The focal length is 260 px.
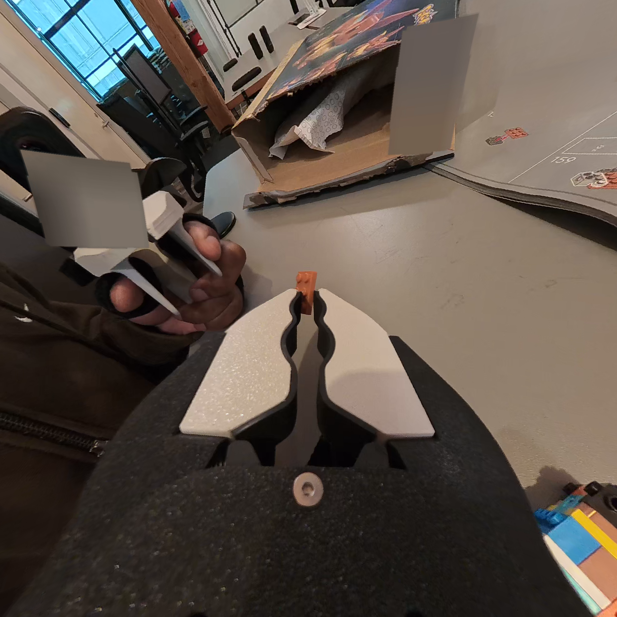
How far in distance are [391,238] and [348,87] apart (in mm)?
243

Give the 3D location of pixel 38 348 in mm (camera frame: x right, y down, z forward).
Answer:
(-215, 32, 206)

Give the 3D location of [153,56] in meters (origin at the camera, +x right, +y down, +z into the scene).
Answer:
(-2.823, -4.580, 4.702)

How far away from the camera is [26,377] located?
0.610ft

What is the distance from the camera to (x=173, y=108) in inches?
143.63

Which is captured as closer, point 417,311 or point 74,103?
point 417,311

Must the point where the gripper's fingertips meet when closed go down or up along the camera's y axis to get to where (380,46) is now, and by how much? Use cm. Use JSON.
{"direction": "up", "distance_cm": 25.5}

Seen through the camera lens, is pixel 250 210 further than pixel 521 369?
Yes

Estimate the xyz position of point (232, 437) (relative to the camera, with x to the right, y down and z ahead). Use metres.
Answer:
(-0.018, 0.031, 0.063)

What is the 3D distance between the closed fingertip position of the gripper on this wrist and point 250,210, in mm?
269

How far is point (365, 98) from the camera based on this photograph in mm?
385

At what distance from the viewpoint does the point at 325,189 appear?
30.9cm

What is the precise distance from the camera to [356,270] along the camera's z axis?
220mm

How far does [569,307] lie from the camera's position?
0.140 meters

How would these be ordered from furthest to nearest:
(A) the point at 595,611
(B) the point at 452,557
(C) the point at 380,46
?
(C) the point at 380,46 > (A) the point at 595,611 > (B) the point at 452,557

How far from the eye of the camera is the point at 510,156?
0.205 m

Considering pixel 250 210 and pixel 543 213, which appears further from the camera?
pixel 250 210

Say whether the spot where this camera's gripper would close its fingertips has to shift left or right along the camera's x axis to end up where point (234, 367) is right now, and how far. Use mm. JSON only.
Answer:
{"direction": "left", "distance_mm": 23}

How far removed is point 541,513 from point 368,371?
0.090 m

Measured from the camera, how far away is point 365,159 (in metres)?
0.299

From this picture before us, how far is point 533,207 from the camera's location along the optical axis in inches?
7.08

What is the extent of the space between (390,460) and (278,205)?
0.331m

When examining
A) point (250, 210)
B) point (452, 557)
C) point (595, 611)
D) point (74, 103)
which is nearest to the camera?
point (452, 557)

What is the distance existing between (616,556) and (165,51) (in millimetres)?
3037

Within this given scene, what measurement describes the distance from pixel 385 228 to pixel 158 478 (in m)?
0.230

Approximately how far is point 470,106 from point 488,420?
0.310 metres

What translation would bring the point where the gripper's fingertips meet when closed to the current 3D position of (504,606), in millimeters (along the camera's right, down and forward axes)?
(29, 52, -107)
